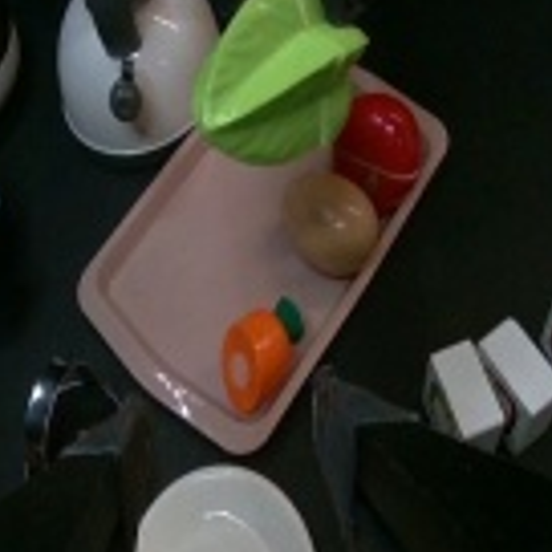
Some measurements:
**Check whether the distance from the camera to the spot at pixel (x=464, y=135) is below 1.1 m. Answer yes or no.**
yes

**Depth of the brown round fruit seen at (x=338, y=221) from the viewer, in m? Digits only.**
0.35

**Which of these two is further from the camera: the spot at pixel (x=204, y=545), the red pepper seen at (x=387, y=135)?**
red pepper seen at (x=387, y=135)

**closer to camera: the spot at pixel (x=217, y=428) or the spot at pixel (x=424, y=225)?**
spot at pixel (x=217, y=428)

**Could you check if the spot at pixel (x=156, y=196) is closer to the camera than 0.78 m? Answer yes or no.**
yes

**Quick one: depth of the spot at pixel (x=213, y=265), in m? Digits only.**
0.37

